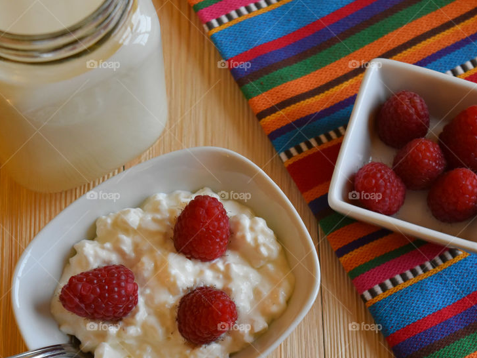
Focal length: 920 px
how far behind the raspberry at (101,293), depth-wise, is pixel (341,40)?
About 77 millimeters.

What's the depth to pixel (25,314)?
About 288 millimeters.

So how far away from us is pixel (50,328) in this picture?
About 293 millimeters.

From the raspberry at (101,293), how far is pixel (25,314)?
About 28 millimeters.

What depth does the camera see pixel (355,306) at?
About 330 millimeters.

